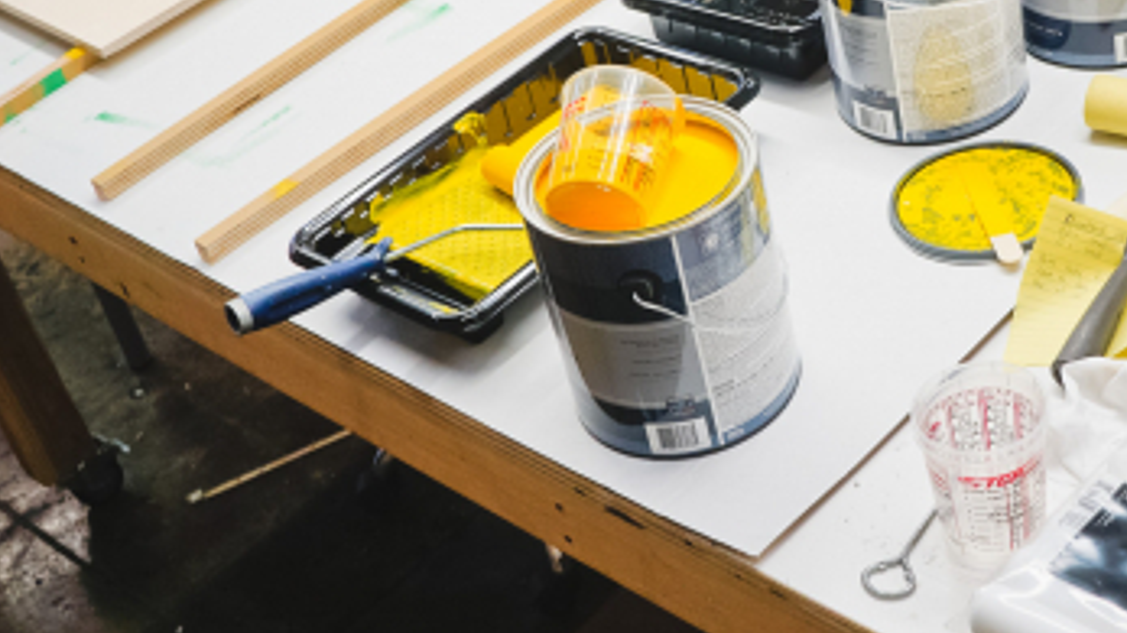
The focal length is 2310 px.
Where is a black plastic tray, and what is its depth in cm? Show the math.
Position in the image: (501, 128)
Endpoints: (306, 267), (667, 47)
Span in pixels = sqrt((667 - 306)^2 + (267 - 47)^2) = 423 px
Physical span ≈ 31.6 cm
Depth = focal length * physical span / span in pixels = 2310 * 31.6 / 423 = 172.6 cm
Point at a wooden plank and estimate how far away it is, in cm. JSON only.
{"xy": [423, 105], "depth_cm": 183.8}
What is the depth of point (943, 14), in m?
1.620
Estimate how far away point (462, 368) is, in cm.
159.9
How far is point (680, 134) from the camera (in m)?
1.479
